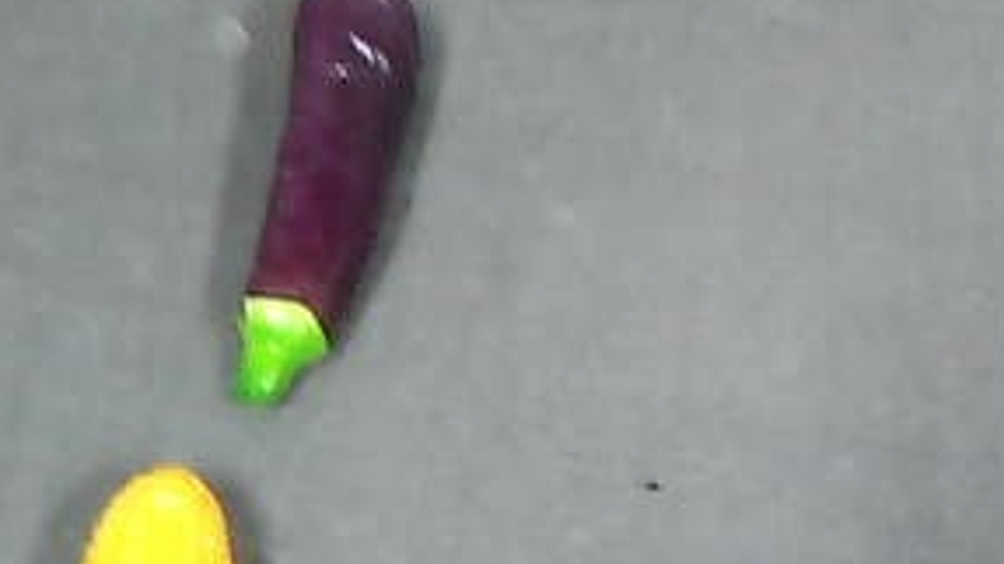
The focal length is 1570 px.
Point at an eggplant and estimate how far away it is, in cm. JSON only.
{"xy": [351, 92], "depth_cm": 50.9}
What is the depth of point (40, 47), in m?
0.54
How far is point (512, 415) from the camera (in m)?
0.51
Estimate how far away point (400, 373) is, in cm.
50.6
